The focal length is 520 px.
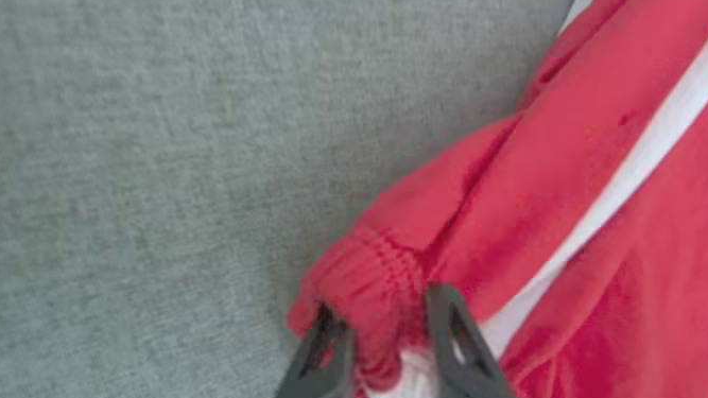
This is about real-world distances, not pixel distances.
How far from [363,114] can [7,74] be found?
0.233 feet

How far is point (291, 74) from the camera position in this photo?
0.115m

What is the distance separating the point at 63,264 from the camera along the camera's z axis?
90 mm

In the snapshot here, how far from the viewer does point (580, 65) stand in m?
0.136

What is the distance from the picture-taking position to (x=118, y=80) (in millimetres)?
94

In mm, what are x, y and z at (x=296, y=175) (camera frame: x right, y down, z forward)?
(-12, -5, 118)

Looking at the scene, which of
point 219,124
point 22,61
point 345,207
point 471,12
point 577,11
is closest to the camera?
point 22,61

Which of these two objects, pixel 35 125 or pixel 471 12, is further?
pixel 471 12

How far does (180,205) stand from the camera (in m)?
0.102

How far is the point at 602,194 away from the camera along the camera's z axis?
0.125m

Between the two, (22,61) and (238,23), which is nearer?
(22,61)

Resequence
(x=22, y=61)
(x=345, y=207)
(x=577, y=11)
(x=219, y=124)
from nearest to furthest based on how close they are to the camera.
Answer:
(x=22, y=61)
(x=219, y=124)
(x=345, y=207)
(x=577, y=11)

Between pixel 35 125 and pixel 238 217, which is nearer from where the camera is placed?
pixel 35 125

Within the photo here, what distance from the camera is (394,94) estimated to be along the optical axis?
0.438 feet

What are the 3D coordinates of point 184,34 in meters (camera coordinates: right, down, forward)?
(-0.031, -0.030, 0.101)

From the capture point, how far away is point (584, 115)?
0.424ft

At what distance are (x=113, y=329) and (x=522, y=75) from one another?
13.6 centimetres

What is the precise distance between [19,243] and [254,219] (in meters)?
0.042

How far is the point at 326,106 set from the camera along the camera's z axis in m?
0.121

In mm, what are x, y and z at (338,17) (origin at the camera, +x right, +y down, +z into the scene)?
(-3, -40, 121)

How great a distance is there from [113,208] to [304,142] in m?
0.042
